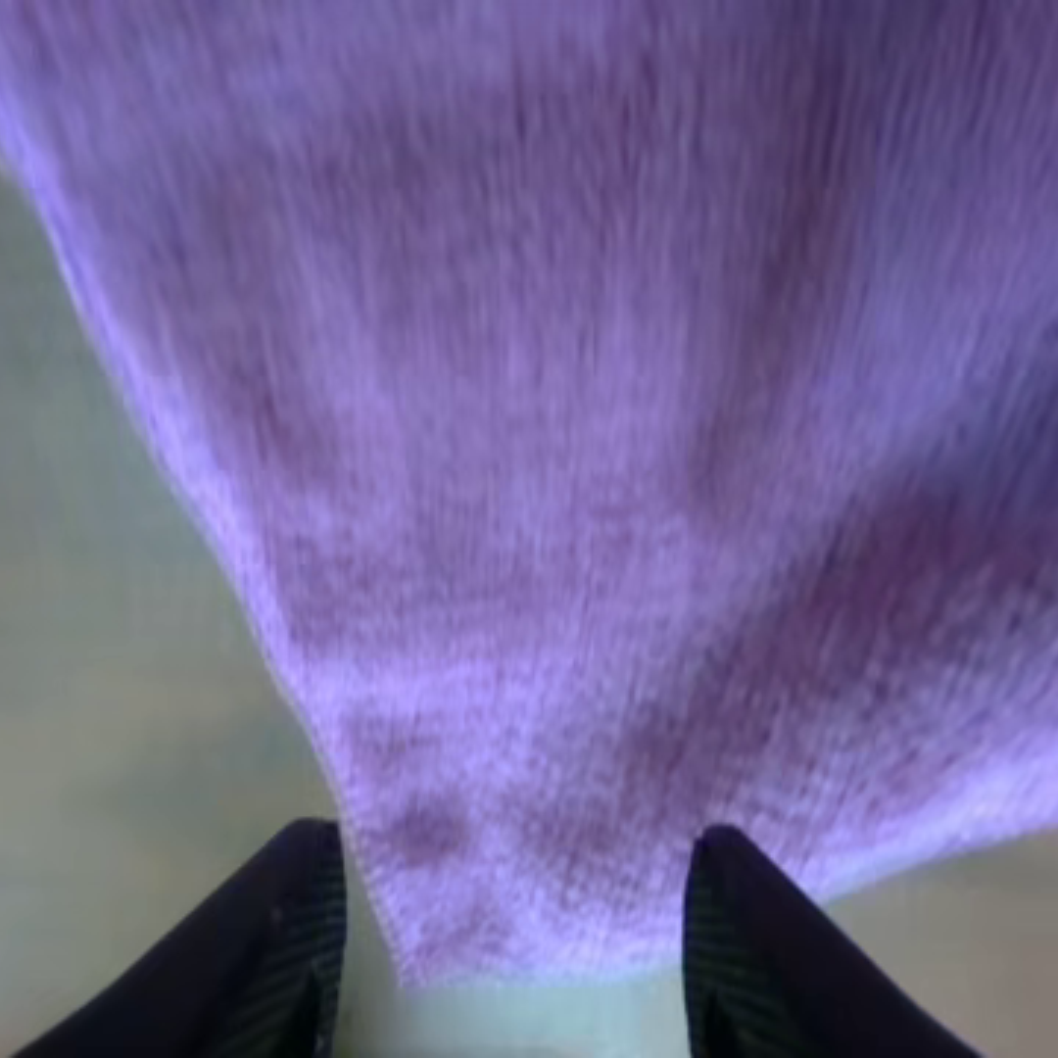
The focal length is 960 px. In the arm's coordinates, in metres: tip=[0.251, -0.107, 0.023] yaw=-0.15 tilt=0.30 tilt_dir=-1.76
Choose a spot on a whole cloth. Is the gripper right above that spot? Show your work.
Whole cloth: pixel (777, 377)
Going straight down, the gripper lands at: (502, 625)
Offset right in the image ~ 0.027 m
Offset up in the image ~ 0.037 m
Image right, in the arm's axes = (cos(yaw), sin(yaw)) = (cos(-0.15), sin(-0.15)) = (0.989, -0.149)
Image up, in the arm's axes = (-sin(yaw), cos(yaw)) = (0.149, 0.989)
Move = offset right * image right + offset up * image up = 0.027 * (0.989, -0.149) + 0.037 * (0.149, 0.989) = (0.032, 0.033) m
New position = tip + move = (0.251, -0.107) + (0.032, 0.033) = (0.283, -0.074) m
Distance to move = sqrt(0.032**2 + 0.033**2) = 0.046 m
Lined up (within 0.02 m)? 0.046 >= 0.02, so no
